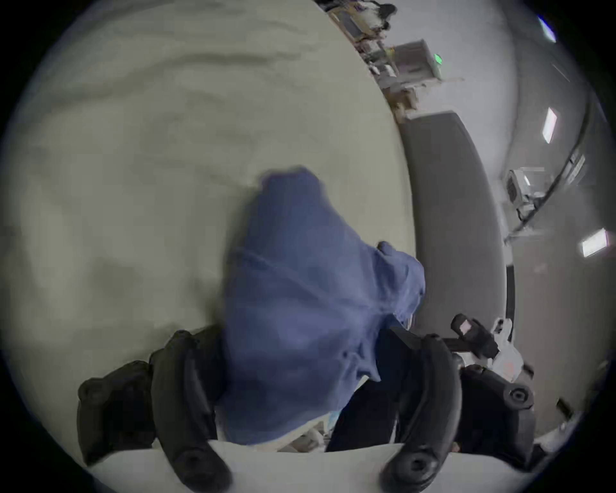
At what distance from the camera does the spot at pixel <417, 230> appear in centimetres? Round it. Leave out the unit.
85
Is the spot at pixel <454, 190> at a shallower depth than the spot at pixel <235, 149>? Return a boolean.
false
Find the distance between the spot at pixel <263, 117> and the camera. [centimetres] Round it. Leave out the unit.
11
The spot at pixel <469, 228> — depth in centimetres? Round it. Leave out the unit.
66
Between the spot at pixel <308, 147> and the spot at pixel <175, 237>, which is further from where the shot was taken?
spot at pixel <308, 147>
Estimate the distance that separates the spot at pixel <469, 228> and the spot at pixel <454, 190>. [centimetres] Round it. Leave out the unit.
23
